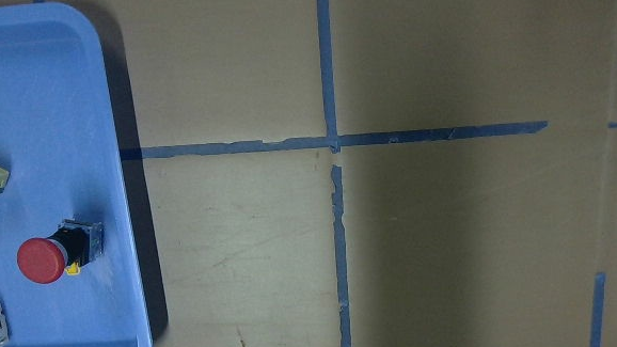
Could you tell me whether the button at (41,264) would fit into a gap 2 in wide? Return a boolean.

true

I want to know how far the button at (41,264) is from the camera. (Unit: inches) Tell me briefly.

Depth: 15.5 in.

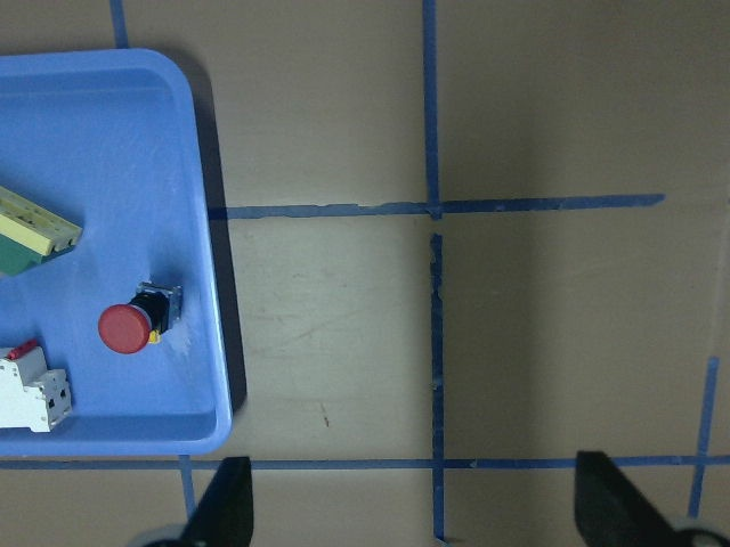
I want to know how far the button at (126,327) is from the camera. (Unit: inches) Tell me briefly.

Depth: 15.2 in.

